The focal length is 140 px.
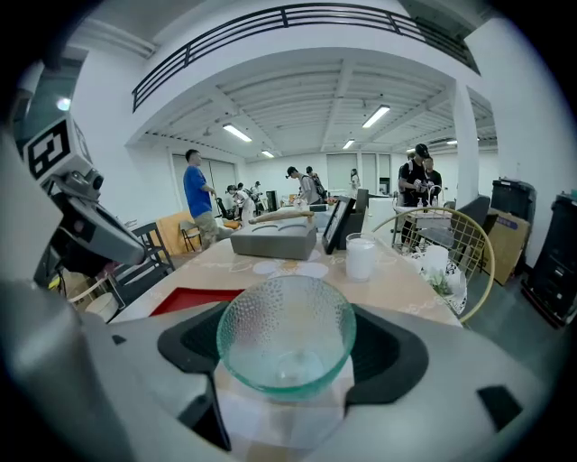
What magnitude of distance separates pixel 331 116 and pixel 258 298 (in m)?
3.836

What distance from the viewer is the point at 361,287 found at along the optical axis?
217 millimetres

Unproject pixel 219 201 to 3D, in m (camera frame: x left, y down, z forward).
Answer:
(2.177, -1.092, 3.949)

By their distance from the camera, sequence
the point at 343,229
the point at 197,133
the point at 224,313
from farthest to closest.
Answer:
1. the point at 197,133
2. the point at 343,229
3. the point at 224,313

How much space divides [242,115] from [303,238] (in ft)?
10.238

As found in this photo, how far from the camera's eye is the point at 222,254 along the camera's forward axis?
0.429 meters

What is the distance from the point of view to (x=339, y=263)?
30.0 cm

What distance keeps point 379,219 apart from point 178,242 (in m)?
5.122

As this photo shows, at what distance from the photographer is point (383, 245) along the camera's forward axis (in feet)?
1.116

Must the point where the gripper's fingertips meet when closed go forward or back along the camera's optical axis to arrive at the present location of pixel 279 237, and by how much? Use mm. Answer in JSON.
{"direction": "forward", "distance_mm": 229}

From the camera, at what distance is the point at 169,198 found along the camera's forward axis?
95.89 inches

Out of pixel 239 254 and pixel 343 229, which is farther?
pixel 239 254

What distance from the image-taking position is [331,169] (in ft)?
16.700

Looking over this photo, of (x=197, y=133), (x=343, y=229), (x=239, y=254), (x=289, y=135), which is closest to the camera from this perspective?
(x=343, y=229)

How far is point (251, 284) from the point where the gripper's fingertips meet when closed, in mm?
183

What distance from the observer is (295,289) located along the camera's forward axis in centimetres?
9.3

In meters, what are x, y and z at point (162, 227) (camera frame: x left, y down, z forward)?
(2.567, -0.174, 2.188)

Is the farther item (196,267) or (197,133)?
(197,133)

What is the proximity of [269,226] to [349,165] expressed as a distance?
598.3cm

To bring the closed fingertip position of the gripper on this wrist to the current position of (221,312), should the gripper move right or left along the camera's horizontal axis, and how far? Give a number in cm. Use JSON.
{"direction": "left", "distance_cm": 3.3}

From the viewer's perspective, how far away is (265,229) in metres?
0.404

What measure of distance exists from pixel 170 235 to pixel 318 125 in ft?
15.067

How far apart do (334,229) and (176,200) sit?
3.697 meters

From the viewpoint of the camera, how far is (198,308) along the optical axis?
6.3cm

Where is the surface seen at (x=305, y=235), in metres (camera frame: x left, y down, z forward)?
(-0.039, -0.003, 0.317)

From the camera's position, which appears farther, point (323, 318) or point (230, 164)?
point (230, 164)

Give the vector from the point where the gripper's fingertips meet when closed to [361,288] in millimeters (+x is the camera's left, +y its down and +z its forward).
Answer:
(-136, 39, 109)
